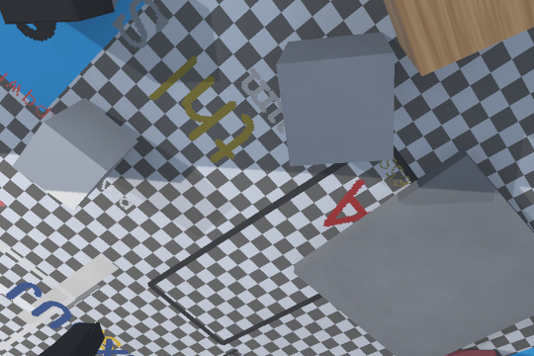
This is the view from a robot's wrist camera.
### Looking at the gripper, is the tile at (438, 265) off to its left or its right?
right

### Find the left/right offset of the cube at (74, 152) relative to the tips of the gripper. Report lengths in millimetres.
Just about 103 millimetres left.

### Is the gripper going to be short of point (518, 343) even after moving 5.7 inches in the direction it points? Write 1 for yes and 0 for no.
0

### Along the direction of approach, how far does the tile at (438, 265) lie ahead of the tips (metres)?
Close to 0.098 metres.

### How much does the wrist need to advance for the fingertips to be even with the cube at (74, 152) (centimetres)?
Approximately 8.2 centimetres.

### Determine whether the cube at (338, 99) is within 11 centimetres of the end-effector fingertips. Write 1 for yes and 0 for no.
1

